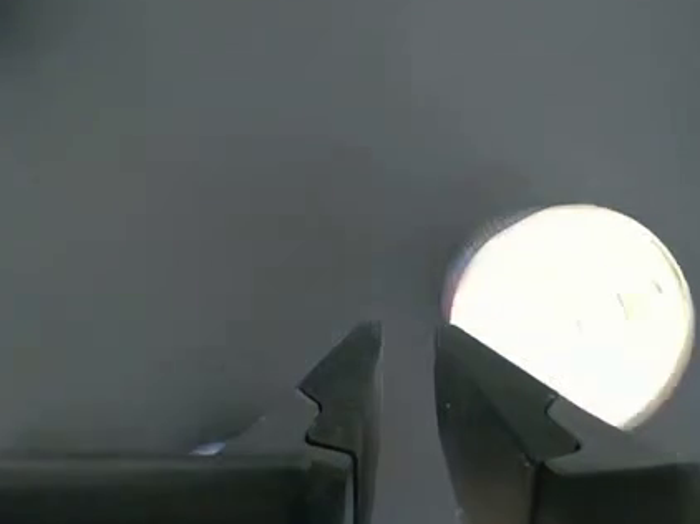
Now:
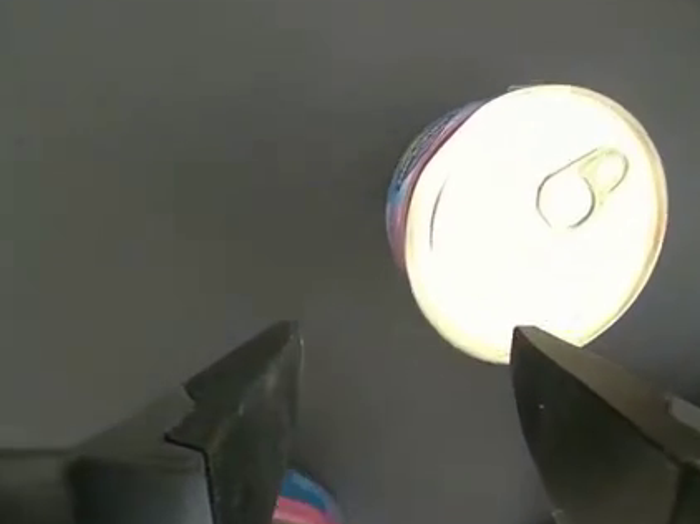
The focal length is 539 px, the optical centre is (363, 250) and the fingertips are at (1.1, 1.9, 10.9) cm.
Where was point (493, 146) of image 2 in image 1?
[541, 248]
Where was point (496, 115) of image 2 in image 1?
[550, 225]
